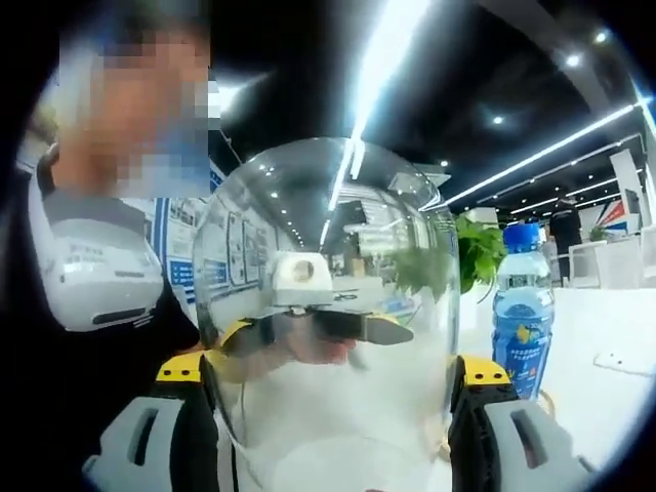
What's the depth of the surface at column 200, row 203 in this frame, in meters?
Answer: It's roughly 2.198 meters from the lens.
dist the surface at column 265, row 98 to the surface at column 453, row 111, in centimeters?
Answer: I'd say 233.2 centimeters.
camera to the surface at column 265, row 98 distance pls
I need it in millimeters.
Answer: Around 1937 millimeters.
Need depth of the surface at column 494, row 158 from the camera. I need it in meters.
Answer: It's roughly 2.853 meters from the lens.
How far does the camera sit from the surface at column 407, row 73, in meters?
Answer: The camera is 1.628 meters from the surface at column 407, row 73.
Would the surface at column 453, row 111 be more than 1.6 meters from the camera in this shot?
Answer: yep
